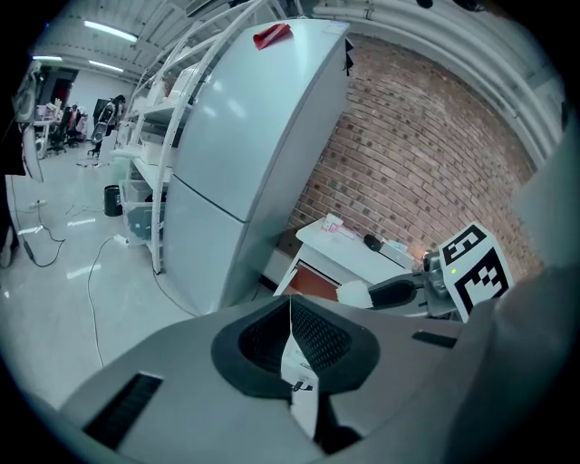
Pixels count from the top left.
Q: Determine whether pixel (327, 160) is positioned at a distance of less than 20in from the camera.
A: no
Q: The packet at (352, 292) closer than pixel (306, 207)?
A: yes
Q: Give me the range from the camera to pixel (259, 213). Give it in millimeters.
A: around 485mm
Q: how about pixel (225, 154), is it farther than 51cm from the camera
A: no
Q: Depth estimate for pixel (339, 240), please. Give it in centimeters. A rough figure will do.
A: around 51cm
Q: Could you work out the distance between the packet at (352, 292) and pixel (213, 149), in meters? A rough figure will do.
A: around 0.56m
